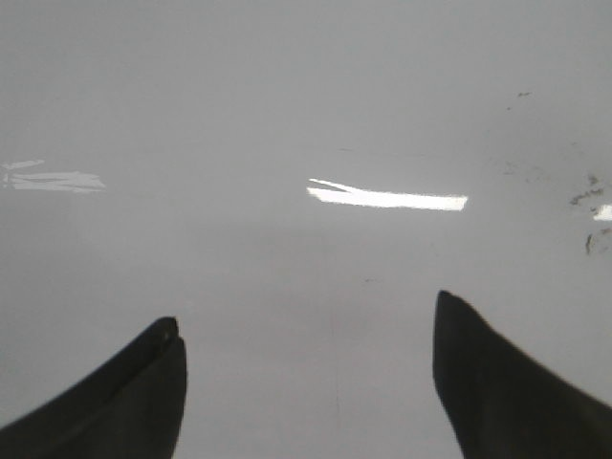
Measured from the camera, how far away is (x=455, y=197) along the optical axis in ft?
1.159

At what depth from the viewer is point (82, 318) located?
0.381 meters

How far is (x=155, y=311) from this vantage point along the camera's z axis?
0.375 metres

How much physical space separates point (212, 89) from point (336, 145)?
0.348ft

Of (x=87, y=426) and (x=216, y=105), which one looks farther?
(x=216, y=105)

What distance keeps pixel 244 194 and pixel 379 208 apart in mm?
105

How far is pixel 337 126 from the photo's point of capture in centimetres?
36.0

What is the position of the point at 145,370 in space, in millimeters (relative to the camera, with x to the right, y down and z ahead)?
(-30, 29, 90)

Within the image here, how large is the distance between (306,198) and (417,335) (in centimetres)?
13.3

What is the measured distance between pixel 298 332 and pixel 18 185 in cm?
25.5

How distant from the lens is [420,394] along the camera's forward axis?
35.6cm

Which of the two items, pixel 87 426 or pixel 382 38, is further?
pixel 382 38

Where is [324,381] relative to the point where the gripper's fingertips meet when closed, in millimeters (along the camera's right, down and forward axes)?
(14, 93, 247)

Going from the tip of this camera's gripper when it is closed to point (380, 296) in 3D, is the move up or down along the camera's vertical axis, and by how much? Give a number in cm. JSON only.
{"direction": "down", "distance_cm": 2.8}

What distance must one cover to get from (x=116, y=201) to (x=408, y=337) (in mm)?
252

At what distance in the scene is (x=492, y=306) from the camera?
35.2 cm

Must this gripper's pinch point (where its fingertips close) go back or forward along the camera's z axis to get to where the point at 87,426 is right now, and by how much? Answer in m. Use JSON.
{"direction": "back", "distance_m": 0.047}

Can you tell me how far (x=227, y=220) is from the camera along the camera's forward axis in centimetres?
36.9

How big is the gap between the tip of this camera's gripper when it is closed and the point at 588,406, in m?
0.060

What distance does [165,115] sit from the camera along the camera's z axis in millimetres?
373

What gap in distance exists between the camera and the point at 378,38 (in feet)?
1.167

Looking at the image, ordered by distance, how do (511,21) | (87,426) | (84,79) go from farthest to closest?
(84,79) → (511,21) → (87,426)

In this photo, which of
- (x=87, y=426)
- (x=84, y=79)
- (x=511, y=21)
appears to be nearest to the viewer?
(x=87, y=426)

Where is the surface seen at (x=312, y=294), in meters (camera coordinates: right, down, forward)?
(0.007, 0.058, 0.363)

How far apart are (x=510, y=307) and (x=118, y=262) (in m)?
0.304

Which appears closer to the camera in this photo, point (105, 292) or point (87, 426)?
point (87, 426)

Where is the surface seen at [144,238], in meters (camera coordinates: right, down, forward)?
(-0.126, 0.016, 0.376)
